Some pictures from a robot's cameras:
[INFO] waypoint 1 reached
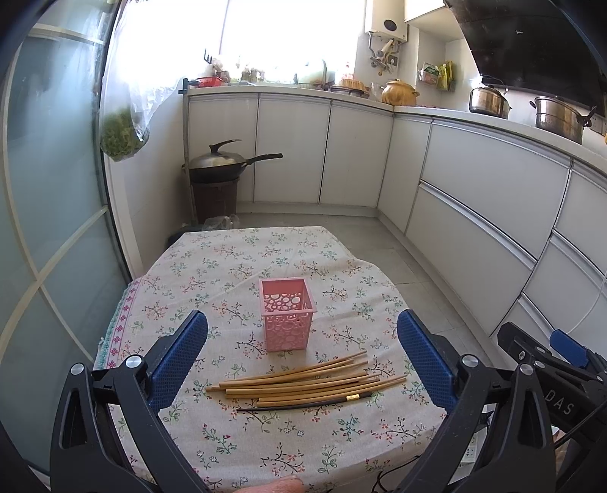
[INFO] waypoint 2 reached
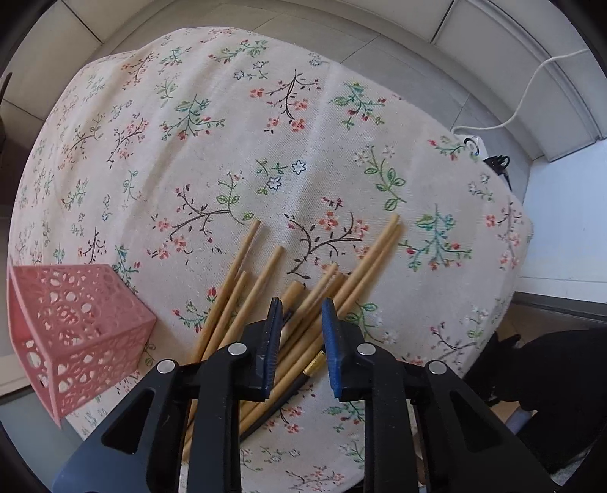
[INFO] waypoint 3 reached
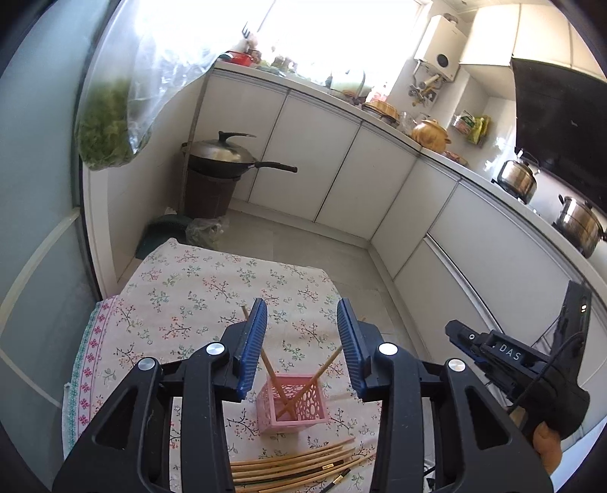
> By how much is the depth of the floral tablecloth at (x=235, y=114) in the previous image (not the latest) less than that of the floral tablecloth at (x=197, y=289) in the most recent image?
314 mm
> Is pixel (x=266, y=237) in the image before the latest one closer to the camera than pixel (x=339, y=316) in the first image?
yes
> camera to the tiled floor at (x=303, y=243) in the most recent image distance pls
1344 mm
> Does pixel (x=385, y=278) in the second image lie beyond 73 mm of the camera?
yes
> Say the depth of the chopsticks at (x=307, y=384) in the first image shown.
313 mm
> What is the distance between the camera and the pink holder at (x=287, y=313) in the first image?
312 mm
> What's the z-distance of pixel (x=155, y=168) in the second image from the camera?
147 mm
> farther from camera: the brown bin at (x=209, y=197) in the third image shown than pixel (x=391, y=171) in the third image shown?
no
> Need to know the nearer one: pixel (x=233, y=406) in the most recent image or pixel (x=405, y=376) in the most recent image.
pixel (x=405, y=376) in the most recent image
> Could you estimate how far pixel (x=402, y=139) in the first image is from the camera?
1153 mm
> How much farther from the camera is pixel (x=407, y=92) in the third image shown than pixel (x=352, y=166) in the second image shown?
1265 mm
